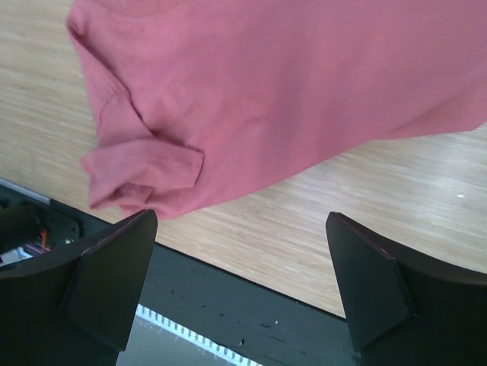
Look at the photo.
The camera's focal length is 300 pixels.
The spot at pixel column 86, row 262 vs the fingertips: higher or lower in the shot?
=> Lower
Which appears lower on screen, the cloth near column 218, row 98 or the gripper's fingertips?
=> The gripper's fingertips
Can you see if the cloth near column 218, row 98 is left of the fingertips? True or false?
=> True
